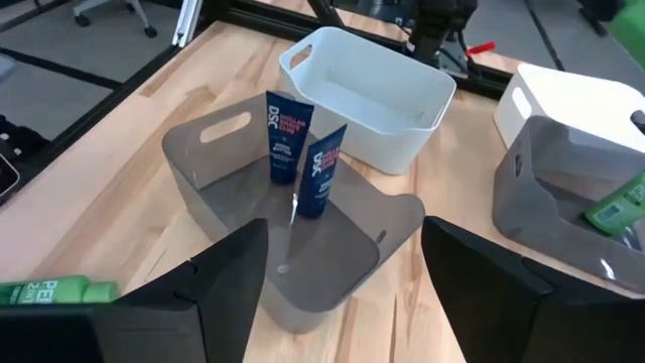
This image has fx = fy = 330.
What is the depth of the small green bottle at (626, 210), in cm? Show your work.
Physical size ≈ 3.7 cm
Opposite edges: (613, 192), (634, 221)
Size in pixels = √((634 − 613)² + (221 − 192)²) = 36 px
Depth = focal length × physical size ÷ size in pixels = 330 × 3.7 ÷ 36 = 33.9 cm
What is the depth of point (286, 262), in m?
0.30
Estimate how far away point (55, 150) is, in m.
0.34
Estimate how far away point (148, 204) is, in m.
0.32
